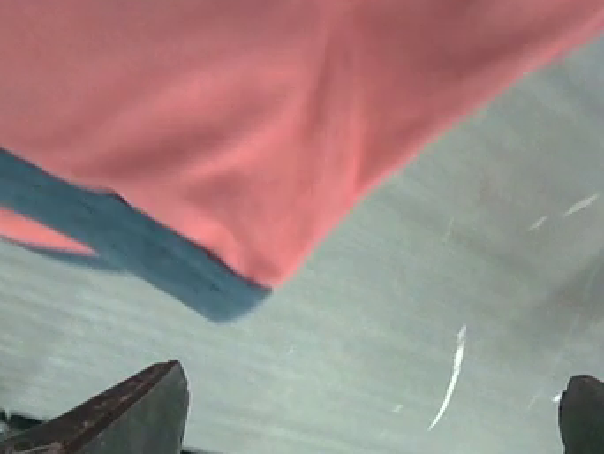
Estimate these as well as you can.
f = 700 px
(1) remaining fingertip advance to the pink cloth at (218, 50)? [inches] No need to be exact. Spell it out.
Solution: Three inches.
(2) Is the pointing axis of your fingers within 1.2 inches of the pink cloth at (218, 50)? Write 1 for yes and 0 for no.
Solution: 0
